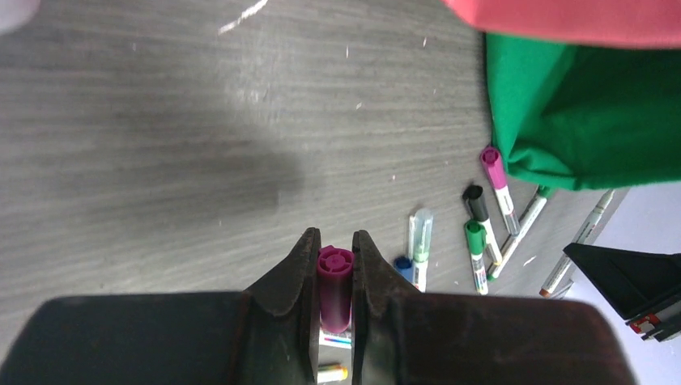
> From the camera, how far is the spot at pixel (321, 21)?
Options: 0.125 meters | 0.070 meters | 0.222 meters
0.125 meters
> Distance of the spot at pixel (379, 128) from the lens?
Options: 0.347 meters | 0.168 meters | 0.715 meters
0.168 meters
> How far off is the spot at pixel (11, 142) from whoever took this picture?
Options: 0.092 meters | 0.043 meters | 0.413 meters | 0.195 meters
0.092 meters
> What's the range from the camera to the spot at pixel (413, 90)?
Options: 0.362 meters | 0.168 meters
0.168 meters
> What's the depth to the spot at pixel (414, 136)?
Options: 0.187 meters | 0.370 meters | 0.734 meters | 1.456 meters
0.187 meters
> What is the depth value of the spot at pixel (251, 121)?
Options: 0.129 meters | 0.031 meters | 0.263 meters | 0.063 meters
0.129 meters
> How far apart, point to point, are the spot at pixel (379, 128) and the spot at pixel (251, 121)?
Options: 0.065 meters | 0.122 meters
0.065 meters
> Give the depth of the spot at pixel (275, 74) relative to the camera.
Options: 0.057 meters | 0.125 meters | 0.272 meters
0.125 meters
